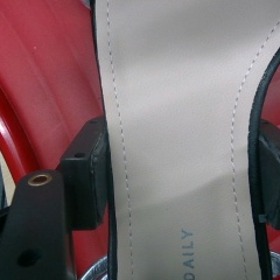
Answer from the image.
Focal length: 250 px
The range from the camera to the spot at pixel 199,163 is 8 cm.
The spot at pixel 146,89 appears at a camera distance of 9 cm.
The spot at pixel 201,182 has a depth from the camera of 8 cm.
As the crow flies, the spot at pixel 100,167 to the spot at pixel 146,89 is 3 cm.
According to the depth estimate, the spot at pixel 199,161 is 8 cm from the camera.
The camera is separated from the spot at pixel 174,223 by 8 cm.
